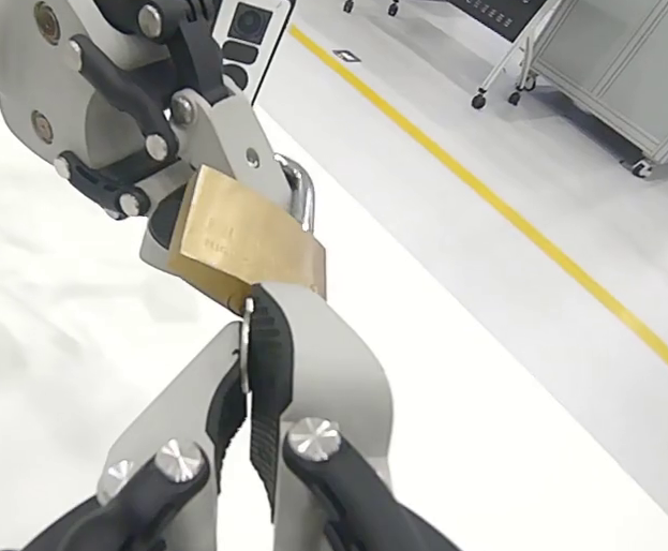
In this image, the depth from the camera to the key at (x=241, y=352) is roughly 12 centimetres.
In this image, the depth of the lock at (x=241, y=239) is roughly 14 centimetres.
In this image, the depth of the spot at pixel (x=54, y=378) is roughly 28 centimetres.
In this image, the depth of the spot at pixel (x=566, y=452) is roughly 40 centimetres.
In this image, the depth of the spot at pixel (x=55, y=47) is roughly 15 centimetres.
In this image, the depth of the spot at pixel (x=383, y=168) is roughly 214 centimetres.
